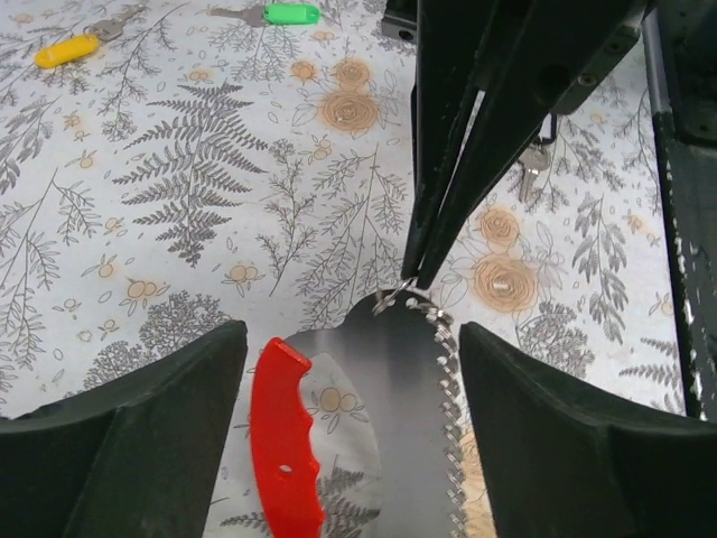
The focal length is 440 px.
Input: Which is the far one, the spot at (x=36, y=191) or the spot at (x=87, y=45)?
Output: The spot at (x=87, y=45) lies farther out.
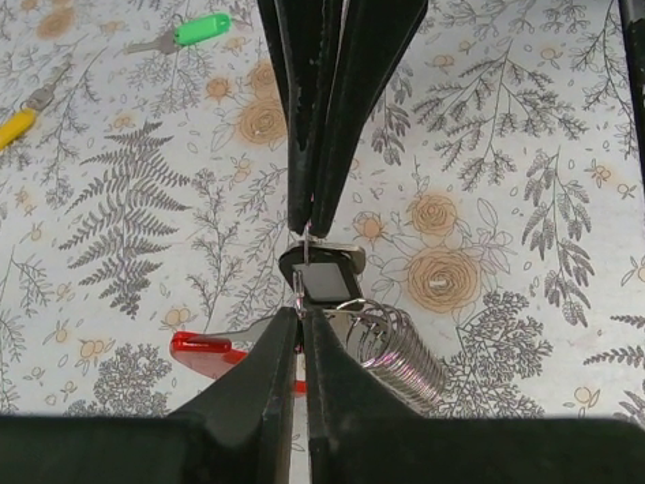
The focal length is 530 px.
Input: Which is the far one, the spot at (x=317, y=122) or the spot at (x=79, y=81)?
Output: The spot at (x=79, y=81) lies farther out.
